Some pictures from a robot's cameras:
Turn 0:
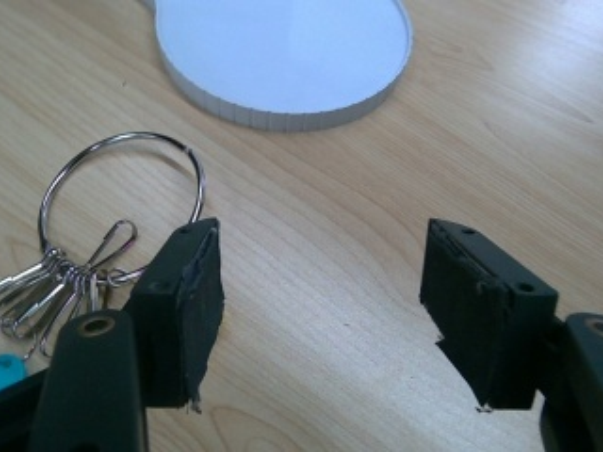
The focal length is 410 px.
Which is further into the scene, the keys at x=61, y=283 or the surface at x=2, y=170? the surface at x=2, y=170
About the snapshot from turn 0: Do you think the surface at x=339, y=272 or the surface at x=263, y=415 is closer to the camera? the surface at x=263, y=415
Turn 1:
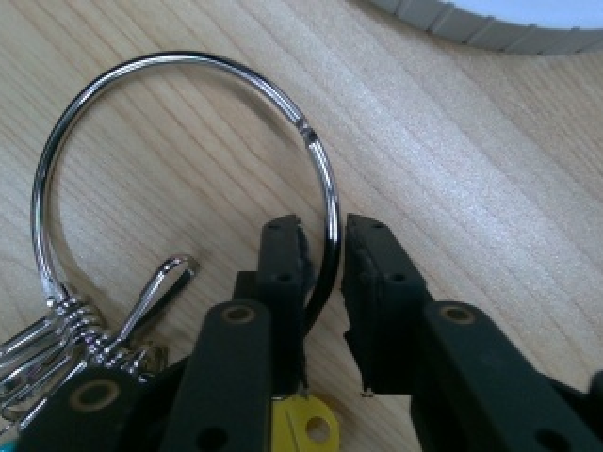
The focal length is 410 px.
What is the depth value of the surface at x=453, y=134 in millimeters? 115 millimetres
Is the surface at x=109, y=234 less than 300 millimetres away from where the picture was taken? yes
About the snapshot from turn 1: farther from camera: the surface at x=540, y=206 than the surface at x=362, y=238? yes
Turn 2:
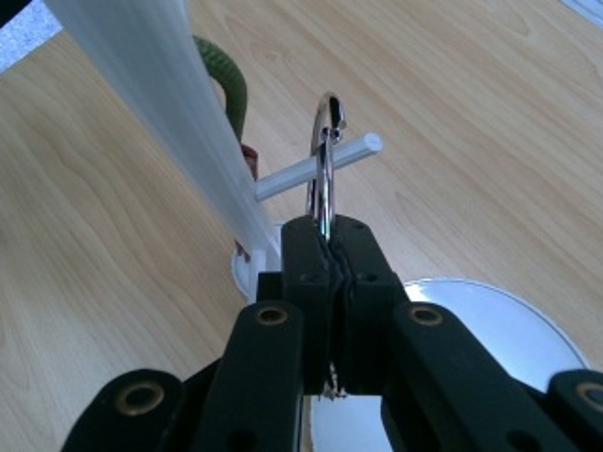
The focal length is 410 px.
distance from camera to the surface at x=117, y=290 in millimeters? 294 millimetres
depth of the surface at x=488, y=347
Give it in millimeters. 253 millimetres
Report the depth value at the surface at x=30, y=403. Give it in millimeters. 276 millimetres
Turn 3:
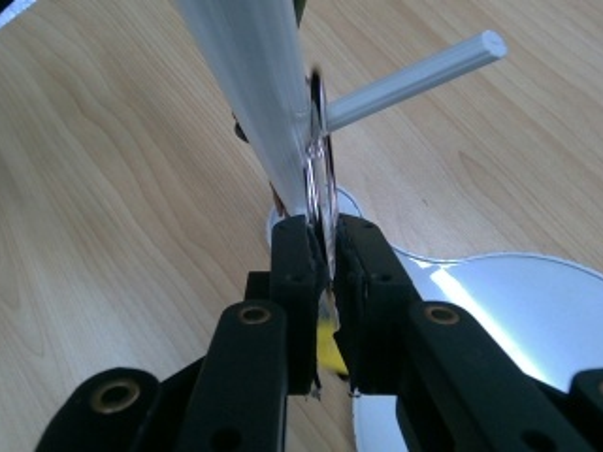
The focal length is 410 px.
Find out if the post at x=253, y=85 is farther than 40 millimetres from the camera yes
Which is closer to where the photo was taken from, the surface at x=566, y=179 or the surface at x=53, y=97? the surface at x=566, y=179
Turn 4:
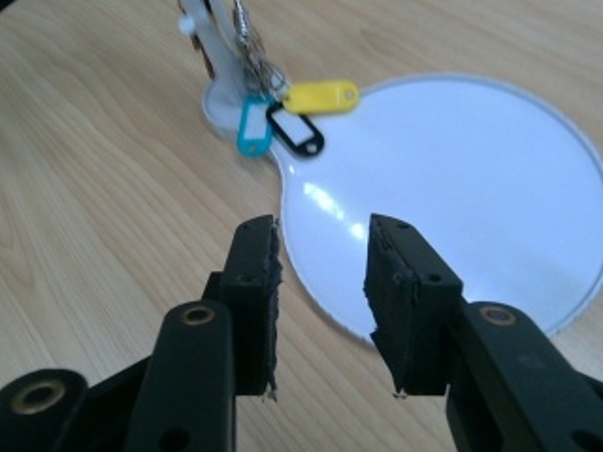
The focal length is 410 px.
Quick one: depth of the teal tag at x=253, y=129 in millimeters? 262 millimetres
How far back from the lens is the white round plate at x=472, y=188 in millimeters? 222 millimetres
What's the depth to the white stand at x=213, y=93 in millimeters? 284 millimetres
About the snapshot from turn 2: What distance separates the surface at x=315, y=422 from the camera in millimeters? 246 millimetres
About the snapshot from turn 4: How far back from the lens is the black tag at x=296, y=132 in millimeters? 254 millimetres
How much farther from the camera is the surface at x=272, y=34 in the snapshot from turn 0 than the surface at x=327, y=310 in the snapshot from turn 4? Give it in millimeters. 55 millimetres
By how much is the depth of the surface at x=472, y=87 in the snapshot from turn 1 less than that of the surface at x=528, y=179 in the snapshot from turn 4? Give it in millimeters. 105 millimetres
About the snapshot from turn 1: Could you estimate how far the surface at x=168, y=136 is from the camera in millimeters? 114 millimetres
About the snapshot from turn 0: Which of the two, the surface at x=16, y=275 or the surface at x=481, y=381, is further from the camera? the surface at x=16, y=275
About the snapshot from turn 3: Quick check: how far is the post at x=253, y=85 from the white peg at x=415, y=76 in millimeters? 43 millimetres
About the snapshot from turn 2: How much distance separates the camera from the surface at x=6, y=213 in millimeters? 321 millimetres
